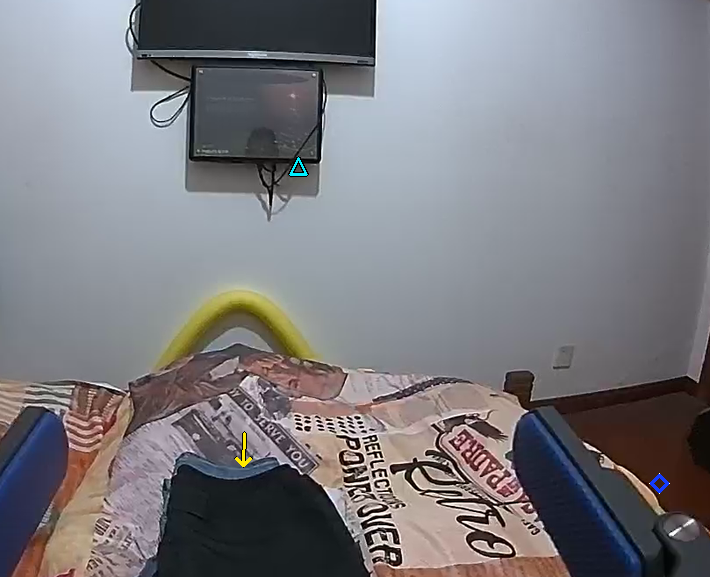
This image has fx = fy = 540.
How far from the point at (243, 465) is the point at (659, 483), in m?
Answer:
1.54
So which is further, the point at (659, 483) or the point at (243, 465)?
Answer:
point at (659, 483)
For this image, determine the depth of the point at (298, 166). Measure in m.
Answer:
1.66
